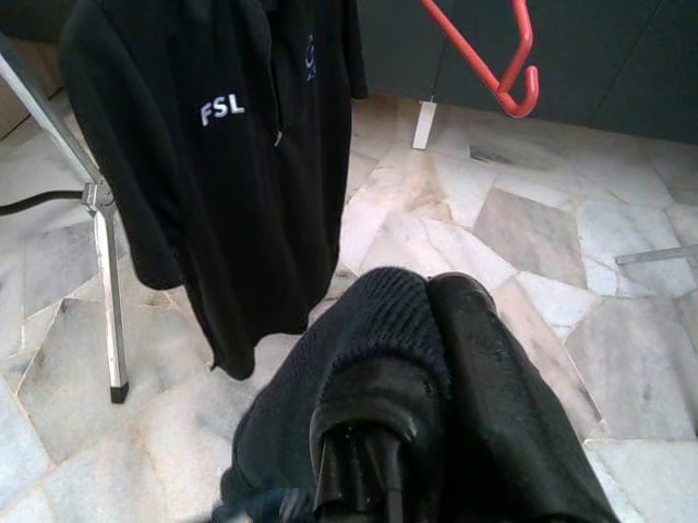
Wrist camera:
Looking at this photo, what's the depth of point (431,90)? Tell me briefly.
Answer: Point (431,90) sits 42.0 in from the camera.
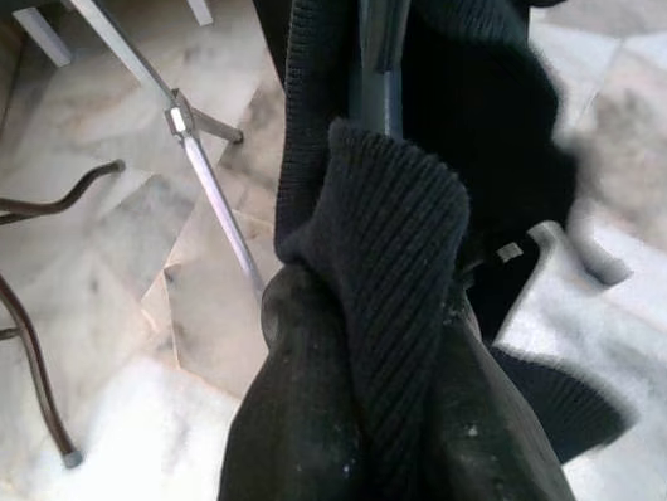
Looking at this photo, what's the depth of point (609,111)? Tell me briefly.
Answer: Point (609,111) sits 37.3 in from the camera.
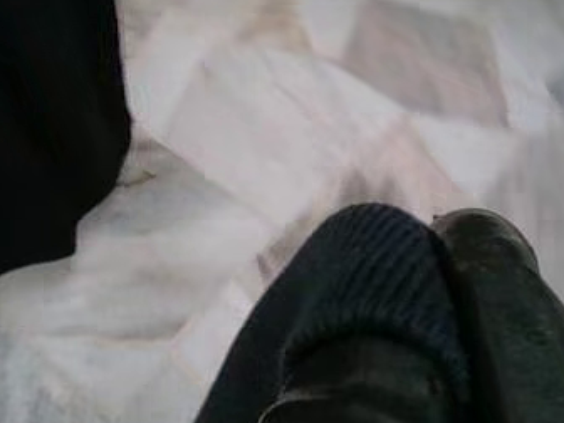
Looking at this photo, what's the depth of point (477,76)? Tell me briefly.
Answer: Point (477,76) sits 44.3 in from the camera.
